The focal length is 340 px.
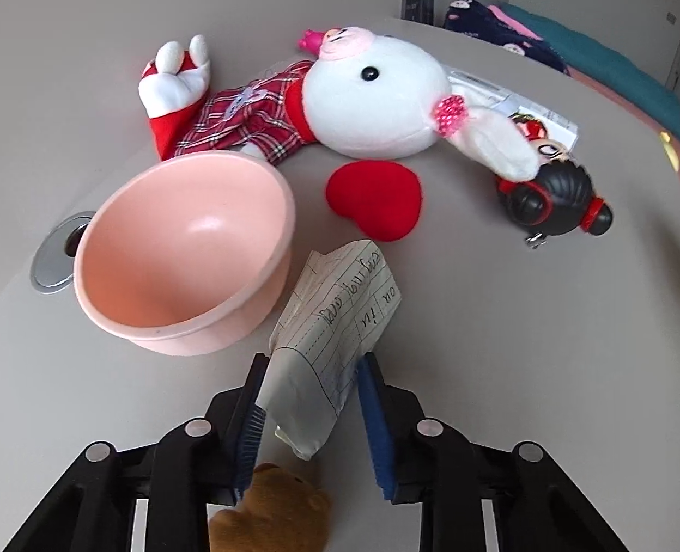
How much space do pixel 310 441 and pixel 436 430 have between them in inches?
1.78

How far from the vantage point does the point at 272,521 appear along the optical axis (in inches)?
3.08

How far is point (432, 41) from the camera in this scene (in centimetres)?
37.1

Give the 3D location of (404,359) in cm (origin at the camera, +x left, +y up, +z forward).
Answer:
(-2.6, -3.3, 13.0)

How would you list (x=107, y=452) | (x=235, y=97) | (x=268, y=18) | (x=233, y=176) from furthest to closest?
1. (x=268, y=18)
2. (x=235, y=97)
3. (x=233, y=176)
4. (x=107, y=452)

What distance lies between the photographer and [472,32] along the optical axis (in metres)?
0.52

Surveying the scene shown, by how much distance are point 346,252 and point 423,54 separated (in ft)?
0.40

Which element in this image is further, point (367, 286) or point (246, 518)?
point (367, 286)

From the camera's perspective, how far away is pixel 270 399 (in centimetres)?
8.8

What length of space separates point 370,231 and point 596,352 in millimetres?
132

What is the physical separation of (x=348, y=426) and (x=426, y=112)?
0.14m

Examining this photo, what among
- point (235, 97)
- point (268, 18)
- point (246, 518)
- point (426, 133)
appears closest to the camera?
point (246, 518)

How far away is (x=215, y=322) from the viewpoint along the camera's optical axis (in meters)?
0.09

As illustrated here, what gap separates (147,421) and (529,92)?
17.31 inches

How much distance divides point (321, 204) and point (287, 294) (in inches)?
2.23

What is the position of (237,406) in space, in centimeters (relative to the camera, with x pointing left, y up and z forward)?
(2.7, -3.5, 8.3)

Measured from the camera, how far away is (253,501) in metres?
0.08

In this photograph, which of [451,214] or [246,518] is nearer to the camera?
[246,518]

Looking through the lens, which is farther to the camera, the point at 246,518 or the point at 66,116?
the point at 66,116

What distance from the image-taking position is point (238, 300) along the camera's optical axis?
3.72 inches

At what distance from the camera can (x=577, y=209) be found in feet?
0.44

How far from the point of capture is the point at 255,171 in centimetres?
12.7

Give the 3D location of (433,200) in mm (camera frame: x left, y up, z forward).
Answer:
(-53, 43, 181)
